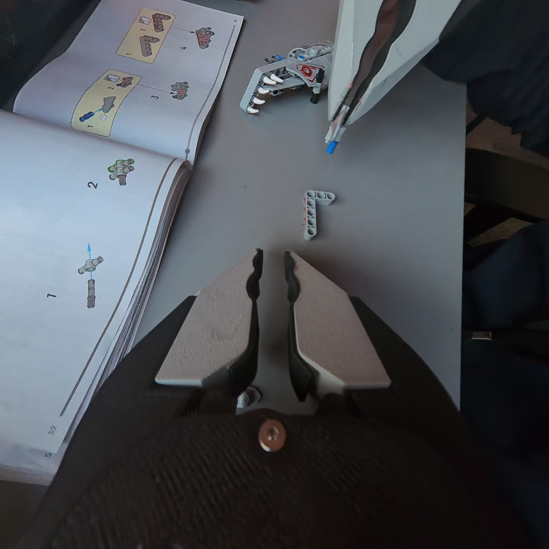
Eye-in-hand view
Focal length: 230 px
Q: How far apart, point to point, are the spot at pixel (529, 217) and the spot at pixel (161, 103)? (Unit: cm) A rough figure will do.
A: about 48 cm
Q: How do the spot at pixel (143, 282) and the spot at pixel (419, 110) compare, which is closer to the camera?
A: the spot at pixel (143, 282)
Q: Could you check if the spot at pixel (454, 206) is closer to the camera than 30 cm? Reply YES or NO.
A: YES
Q: Which of the spot at pixel (529, 217) or the spot at pixel (161, 103) is the shorter distance from the camera?
A: the spot at pixel (161, 103)
Q: camera to the spot at pixel (532, 17) distance pls
(Unit: cm) A rough figure will do.
A: about 21 cm
Q: Where along the depth axis is the spot at pixel (386, 280), counting from the camera? (Unit: cm) A rough figure will do.
A: about 17 cm
Q: Could you work out the distance between the spot at pixel (386, 280) and the spot at pixel (532, 17)? (Unit: cm) A rough figure will do.
A: about 28 cm
